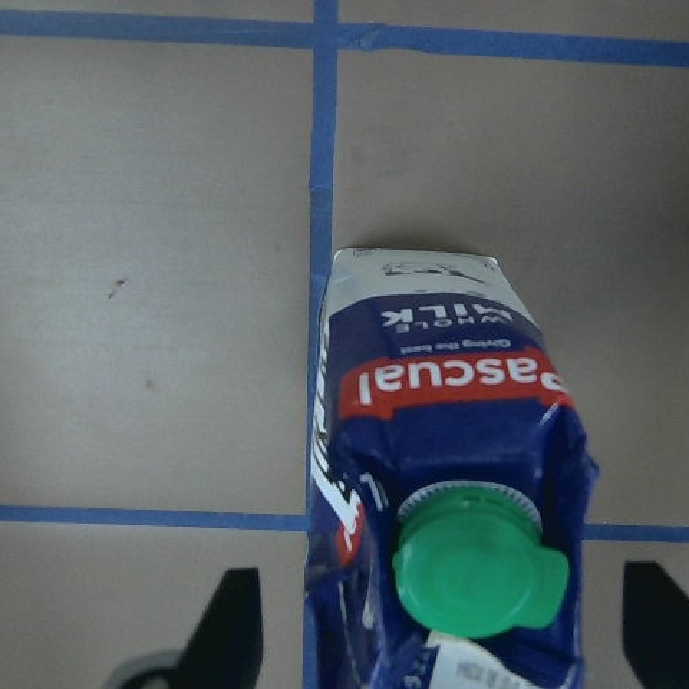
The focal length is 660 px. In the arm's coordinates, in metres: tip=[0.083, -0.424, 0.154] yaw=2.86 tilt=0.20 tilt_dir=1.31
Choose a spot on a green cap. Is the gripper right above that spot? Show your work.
Green cap: pixel (477, 577)
Going straight down, the gripper lands at: (439, 589)
Gap right in the image ≈ 0.006 m
Gap up in the image ≈ 0.018 m
Image right, in the arm's axes = (cos(yaw), sin(yaw)) = (cos(2.86), sin(2.86)) = (-0.961, 0.278)
Image up, in the arm's axes = (-sin(yaw), cos(yaw)) = (-0.278, -0.961)
Move = gap right × image right + gap up × image up = 0.006 × (-0.961, 0.278) + 0.018 × (-0.278, -0.961) = (-0.011, -0.016) m
Goal = tip + move = (0.083, -0.424) + (-0.011, -0.016) = (0.072, -0.440) m
Length of the move = √((-0.011)² + (-0.016)²) = 0.019 m
Lined up (within 0.02 m)? 0.019 < 0.02, so yes
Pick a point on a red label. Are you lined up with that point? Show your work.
Red label: pixel (383, 386)
Going straight down, the gripper lands at: (439, 589)
Gap right in the image ≈ -0.013 m
Gap up in the image ≈ 0.051 m
Image right, in the arm's axes = (cos(yaw), sin(yaw)) = (cos(2.86), sin(2.86)) = (-0.961, 0.278)
Image up, in the arm's axes = (-sin(yaw), cos(yaw)) = (-0.278, -0.961)
Move = gap right × image right + gap up × image up = -0.013 × (-0.961, 0.278) + 0.051 × (-0.278, -0.961) = (-0.002, -0.053) m
Goal = tip + move = (0.083, -0.424) + (-0.002, -0.053) = (0.081, -0.477) m
Length of the move = √((-0.002)² + (-0.053)²) = 0.053 m
Lined up (within 0.02 m)? 0.053 ≥ 0.02, so no
